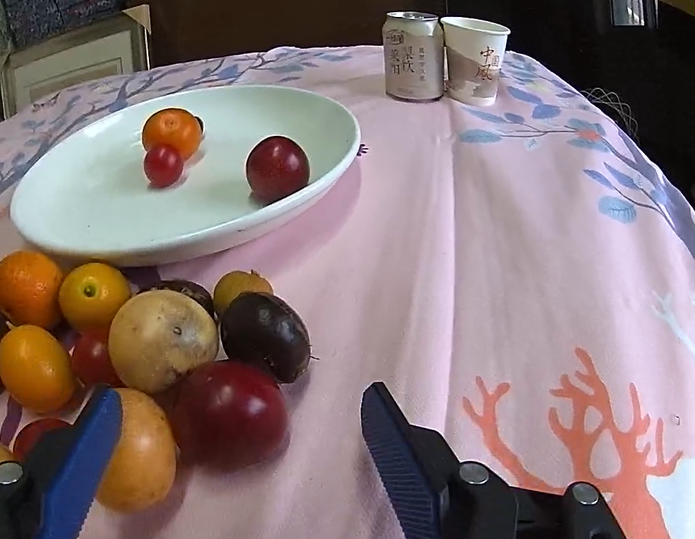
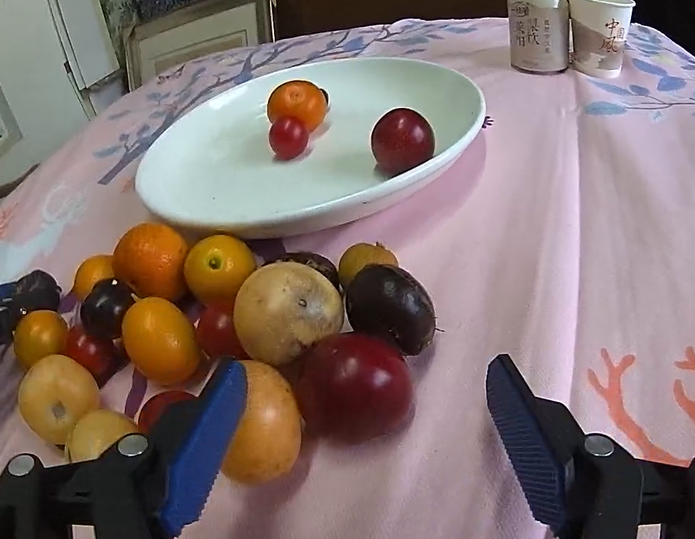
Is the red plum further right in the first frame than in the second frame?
No.
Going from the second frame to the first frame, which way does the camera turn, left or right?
Right.
